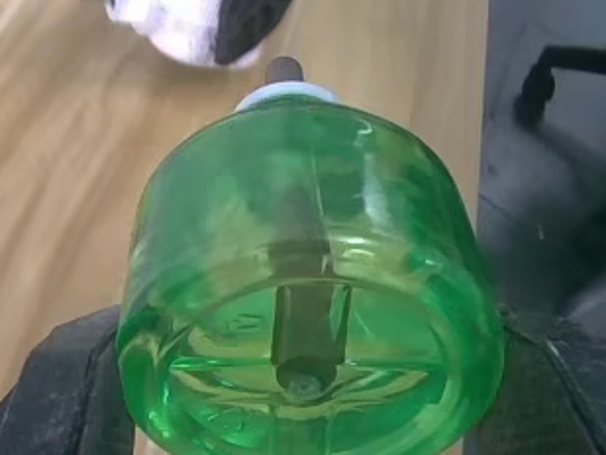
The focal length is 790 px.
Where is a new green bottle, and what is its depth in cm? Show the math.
Pixel: (312, 334)
Endpoints: (126, 285), (487, 285)
Apparent size = 487 - 126 = 361 px
Actual size ~ 3.7 cm
Depth = focal length * actual size / apparent size = 790 * 3.7 / 361 = 8.1 cm
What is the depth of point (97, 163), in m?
0.326
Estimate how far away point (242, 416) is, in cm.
8.9
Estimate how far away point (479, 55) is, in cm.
38.5
